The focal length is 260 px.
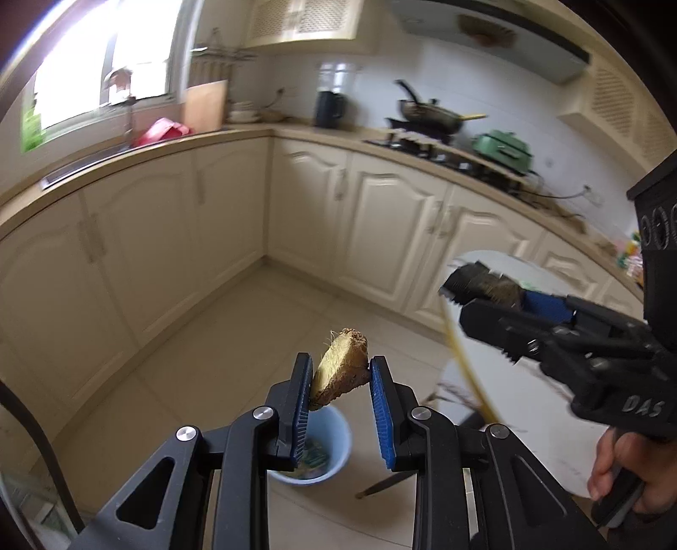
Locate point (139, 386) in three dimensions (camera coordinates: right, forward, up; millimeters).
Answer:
(-858, 883, -384)

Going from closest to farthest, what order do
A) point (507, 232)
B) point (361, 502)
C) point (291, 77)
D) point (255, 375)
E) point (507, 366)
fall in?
1. point (507, 366)
2. point (361, 502)
3. point (507, 232)
4. point (255, 375)
5. point (291, 77)

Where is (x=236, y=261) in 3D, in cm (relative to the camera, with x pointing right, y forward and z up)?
(-54.0, 134.5, 18.5)

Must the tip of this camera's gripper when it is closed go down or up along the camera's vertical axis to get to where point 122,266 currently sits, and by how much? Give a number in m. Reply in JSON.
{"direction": "up", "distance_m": 0.137}

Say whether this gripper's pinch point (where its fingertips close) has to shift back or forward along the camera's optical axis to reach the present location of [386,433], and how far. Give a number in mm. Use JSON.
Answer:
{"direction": "back", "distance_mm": 56}

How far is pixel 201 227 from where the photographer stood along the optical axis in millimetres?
1000

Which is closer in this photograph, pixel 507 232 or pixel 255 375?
pixel 507 232

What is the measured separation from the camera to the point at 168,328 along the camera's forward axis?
107.2 centimetres

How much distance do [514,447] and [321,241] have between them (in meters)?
1.352

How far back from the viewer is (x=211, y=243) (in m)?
1.104

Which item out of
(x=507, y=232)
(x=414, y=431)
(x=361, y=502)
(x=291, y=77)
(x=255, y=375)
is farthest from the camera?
(x=291, y=77)

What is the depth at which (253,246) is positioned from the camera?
1426 millimetres

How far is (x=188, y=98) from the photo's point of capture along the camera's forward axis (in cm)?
93.7

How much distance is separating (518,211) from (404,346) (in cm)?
84.7

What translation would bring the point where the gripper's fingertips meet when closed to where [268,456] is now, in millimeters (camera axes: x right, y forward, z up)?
(-20, -64, -11)

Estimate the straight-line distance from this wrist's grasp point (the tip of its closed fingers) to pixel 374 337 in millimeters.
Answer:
1264

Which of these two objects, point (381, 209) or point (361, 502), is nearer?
point (361, 502)

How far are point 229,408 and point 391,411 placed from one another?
3.487ft

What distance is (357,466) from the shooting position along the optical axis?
0.856 m

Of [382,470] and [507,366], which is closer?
[507,366]

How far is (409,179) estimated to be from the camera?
3.232 ft

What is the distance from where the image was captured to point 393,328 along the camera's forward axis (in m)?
1.439

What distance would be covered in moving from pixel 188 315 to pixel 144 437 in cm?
64.3

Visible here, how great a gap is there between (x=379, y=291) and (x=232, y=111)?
1422mm

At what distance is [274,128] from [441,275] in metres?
1.044

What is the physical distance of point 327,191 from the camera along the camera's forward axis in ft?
3.875

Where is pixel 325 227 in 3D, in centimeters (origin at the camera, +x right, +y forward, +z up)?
(-7.1, 130.1, 33.6)
